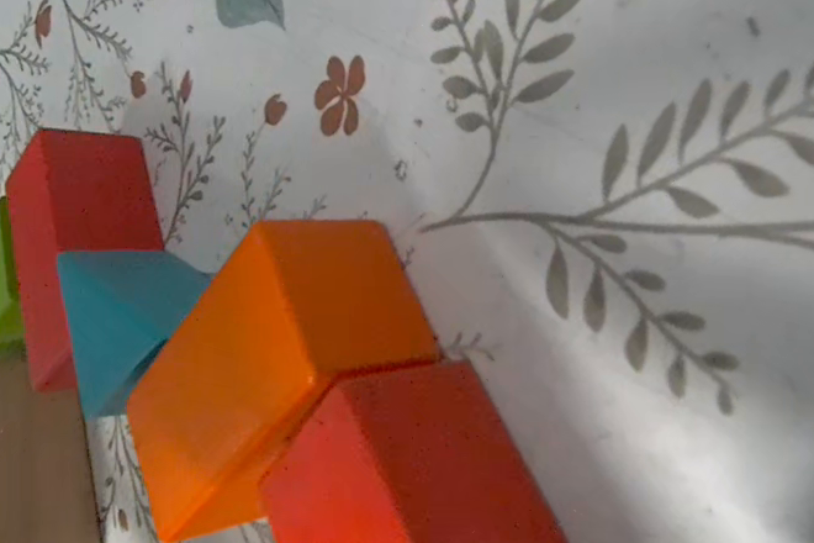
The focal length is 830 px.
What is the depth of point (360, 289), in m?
0.14
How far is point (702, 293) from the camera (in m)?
0.12
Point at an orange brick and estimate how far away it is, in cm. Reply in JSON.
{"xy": [310, 311], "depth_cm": 13.6}
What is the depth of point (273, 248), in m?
0.14
